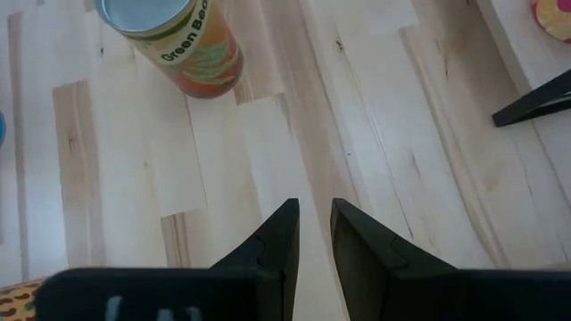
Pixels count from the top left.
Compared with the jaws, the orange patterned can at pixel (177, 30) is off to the left.
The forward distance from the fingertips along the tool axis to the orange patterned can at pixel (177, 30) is 9.6 cm.
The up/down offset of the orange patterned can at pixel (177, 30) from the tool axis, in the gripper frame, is 7.0 cm up.
